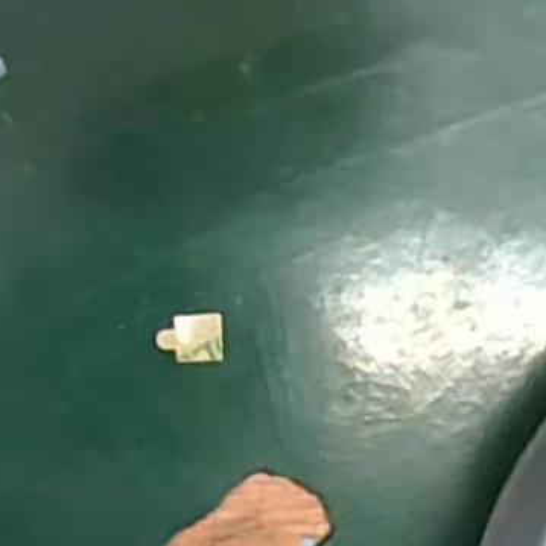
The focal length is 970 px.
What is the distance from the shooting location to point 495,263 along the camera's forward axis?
134 mm

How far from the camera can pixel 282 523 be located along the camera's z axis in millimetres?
132

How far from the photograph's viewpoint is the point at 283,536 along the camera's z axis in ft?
0.434

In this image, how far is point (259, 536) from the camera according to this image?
0.132 metres

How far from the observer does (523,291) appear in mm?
134

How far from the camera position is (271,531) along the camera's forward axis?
0.132m

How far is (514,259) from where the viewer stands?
134 millimetres
